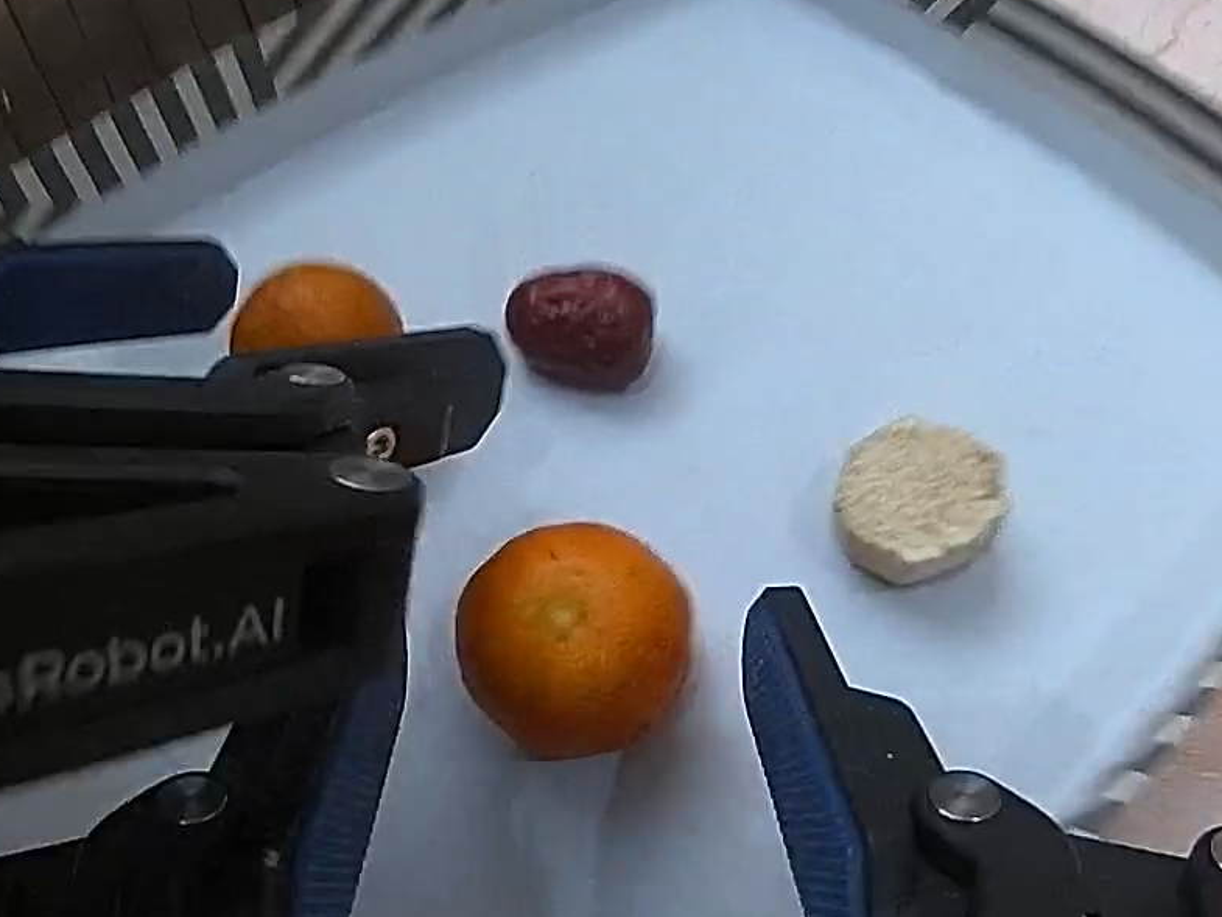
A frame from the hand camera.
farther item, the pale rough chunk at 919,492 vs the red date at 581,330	red date
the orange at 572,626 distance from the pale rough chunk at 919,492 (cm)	5.9
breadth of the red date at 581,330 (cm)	2.6
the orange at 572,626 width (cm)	3.2
